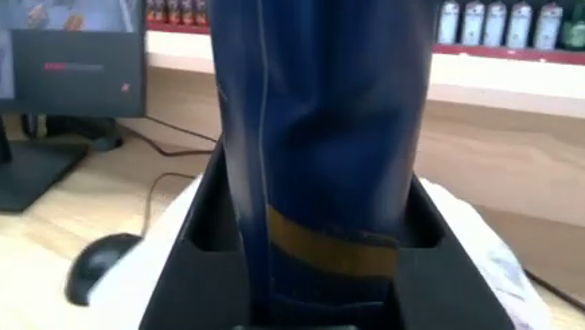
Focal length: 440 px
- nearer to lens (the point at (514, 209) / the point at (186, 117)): the point at (514, 209)
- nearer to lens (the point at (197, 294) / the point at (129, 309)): the point at (197, 294)
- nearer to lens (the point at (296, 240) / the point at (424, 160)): the point at (296, 240)
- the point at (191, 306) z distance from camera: 7 cm
